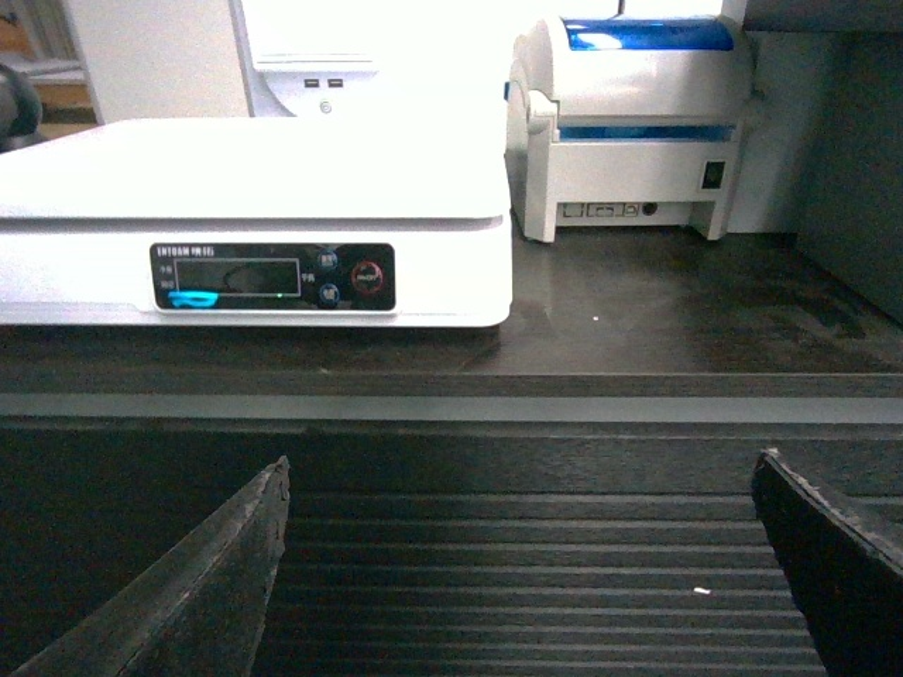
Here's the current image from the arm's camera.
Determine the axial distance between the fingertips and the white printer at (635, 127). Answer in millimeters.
400 millimeters

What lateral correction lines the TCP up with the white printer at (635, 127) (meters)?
Right: 0.121 meters

